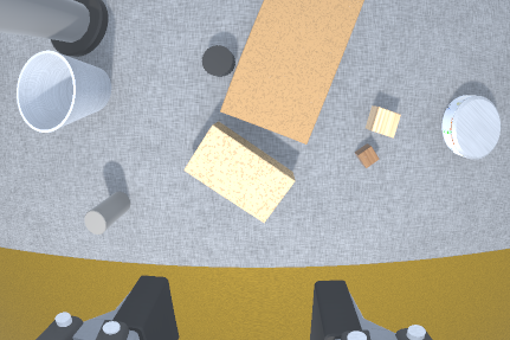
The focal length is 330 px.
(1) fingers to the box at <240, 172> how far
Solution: 27.4 cm
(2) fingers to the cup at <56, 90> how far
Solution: 39.1 cm
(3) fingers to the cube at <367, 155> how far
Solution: 32.3 cm
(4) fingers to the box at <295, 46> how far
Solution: 29.4 cm
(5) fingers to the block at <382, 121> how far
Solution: 32.2 cm
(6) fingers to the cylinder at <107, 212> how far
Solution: 32.1 cm
